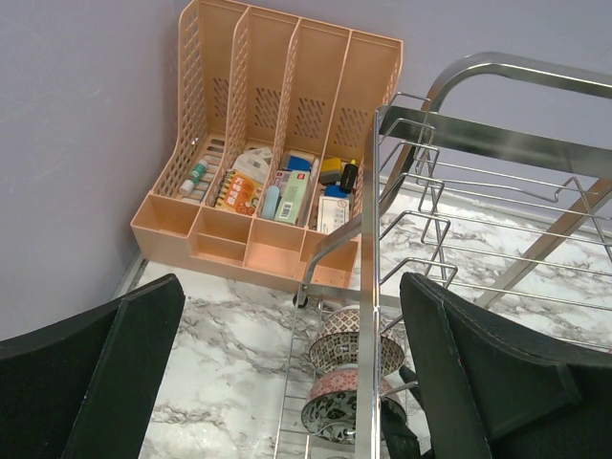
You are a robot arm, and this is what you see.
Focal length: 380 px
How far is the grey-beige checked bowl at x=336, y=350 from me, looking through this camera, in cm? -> 43.4 cm
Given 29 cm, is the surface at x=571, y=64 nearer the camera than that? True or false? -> false
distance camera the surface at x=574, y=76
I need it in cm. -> 27.2 cm
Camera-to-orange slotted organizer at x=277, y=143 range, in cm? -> 63.3 cm
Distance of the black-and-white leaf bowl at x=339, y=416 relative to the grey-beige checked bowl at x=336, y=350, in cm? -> 7.0 cm
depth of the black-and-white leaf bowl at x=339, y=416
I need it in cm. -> 40.8 cm
